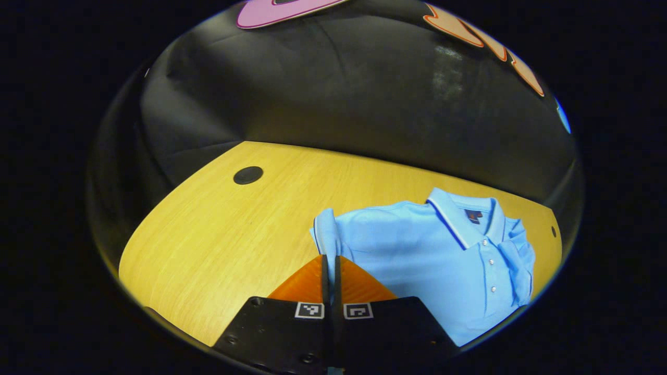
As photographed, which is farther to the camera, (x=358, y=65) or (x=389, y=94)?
(x=389, y=94)

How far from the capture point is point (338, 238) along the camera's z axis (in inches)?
6.38

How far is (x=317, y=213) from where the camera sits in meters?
0.199

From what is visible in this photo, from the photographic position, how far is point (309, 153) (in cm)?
31.1

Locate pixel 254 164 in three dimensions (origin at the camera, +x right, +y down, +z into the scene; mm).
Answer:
(-143, -55, 278)

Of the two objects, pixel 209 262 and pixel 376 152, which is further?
pixel 376 152

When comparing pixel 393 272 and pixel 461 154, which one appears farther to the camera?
pixel 461 154

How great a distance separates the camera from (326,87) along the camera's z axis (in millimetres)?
212

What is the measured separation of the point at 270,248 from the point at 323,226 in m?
0.063

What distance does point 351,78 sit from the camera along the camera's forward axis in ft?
0.627

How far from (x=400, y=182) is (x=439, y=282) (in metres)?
0.181

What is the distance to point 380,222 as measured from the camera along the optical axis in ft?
0.602

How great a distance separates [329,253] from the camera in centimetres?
14.1

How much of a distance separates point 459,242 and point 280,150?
355mm

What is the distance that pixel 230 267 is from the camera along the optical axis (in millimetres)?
130

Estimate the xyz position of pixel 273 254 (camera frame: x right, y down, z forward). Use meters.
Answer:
(-0.060, 0.074, 0.150)

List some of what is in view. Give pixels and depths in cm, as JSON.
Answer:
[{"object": "round black grommet", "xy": [248, 175], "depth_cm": 25.2}, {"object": "wooden table", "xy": [218, 234], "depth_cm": 15.8}, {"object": "light blue polo shirt", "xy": [417, 254], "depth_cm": 15.2}]

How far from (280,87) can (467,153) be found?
0.354m
